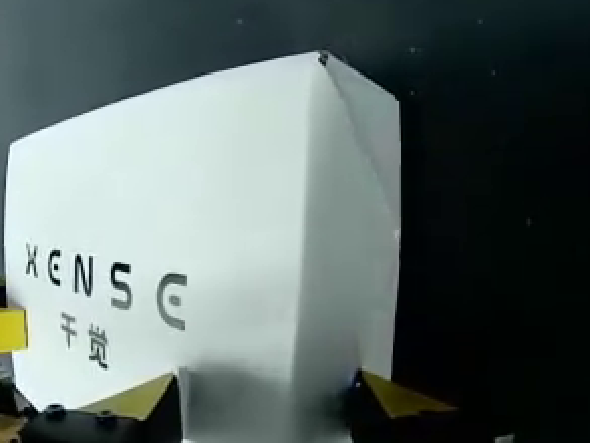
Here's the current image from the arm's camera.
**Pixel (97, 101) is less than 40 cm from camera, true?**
Yes.

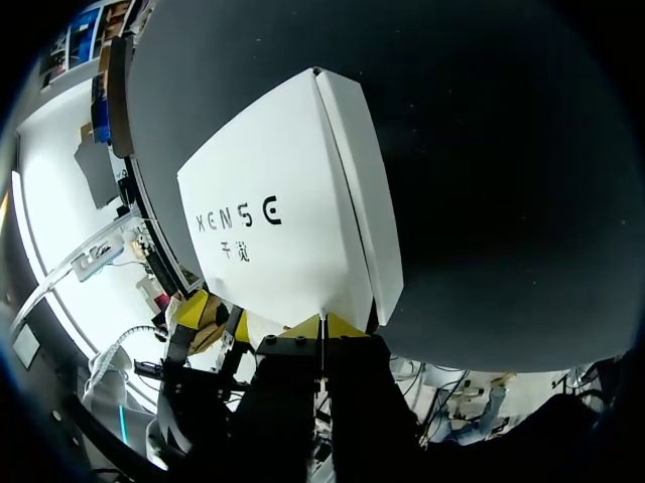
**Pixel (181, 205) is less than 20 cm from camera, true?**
No.

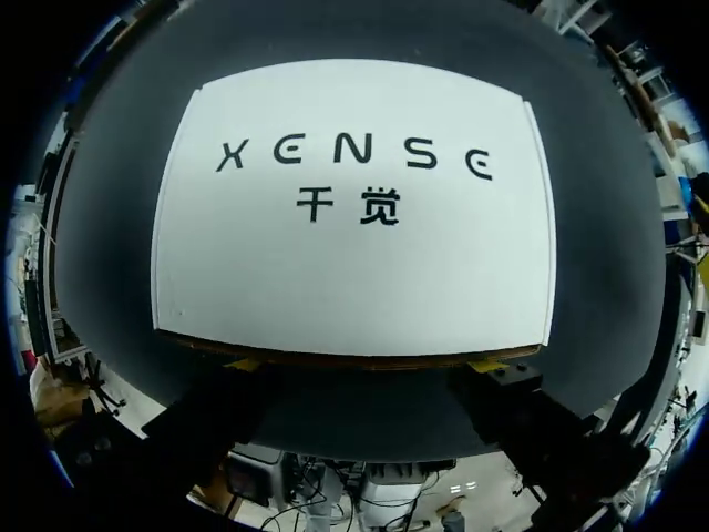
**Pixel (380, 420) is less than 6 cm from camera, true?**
No.

